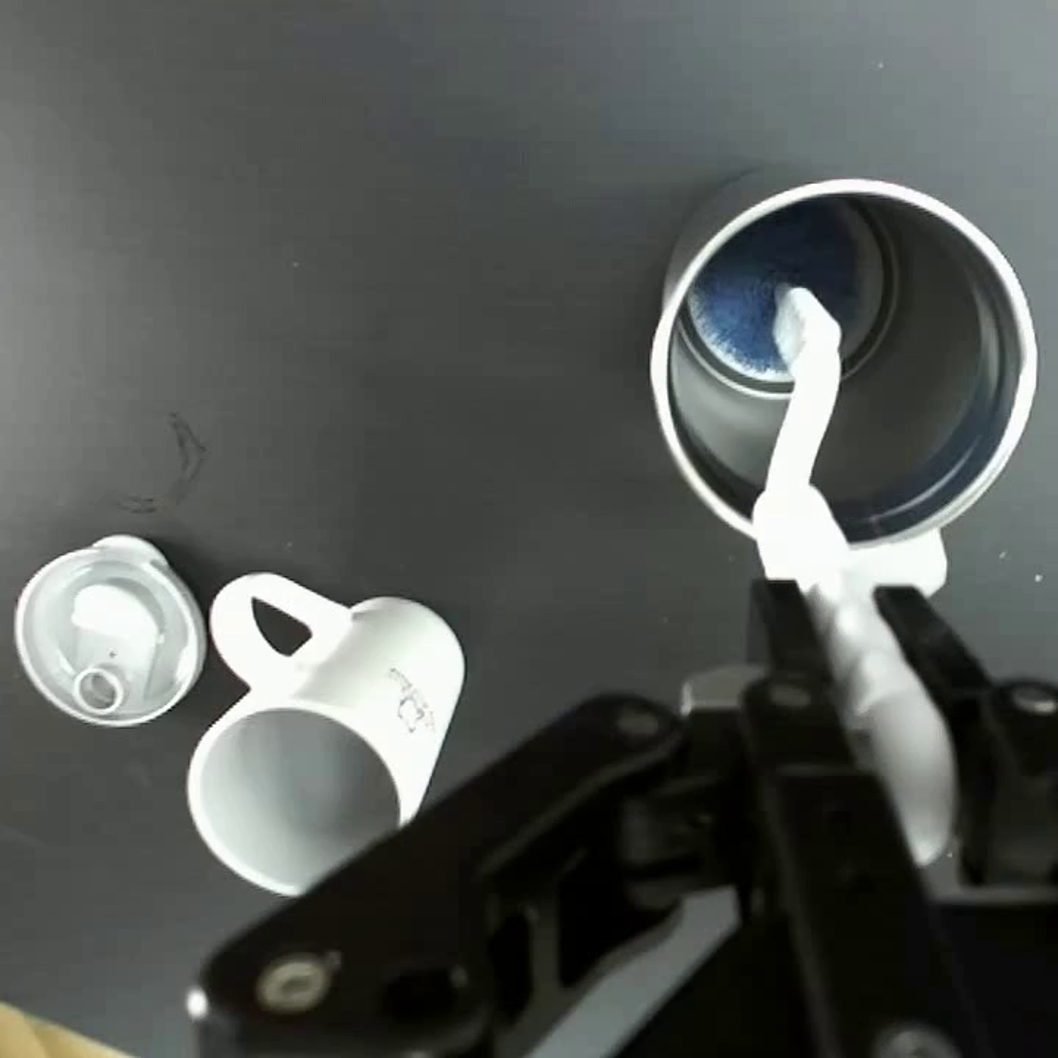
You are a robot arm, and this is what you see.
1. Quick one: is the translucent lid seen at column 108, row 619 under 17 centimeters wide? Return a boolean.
true
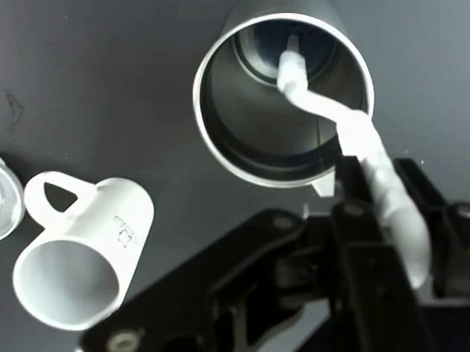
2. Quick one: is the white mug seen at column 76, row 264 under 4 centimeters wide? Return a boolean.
false
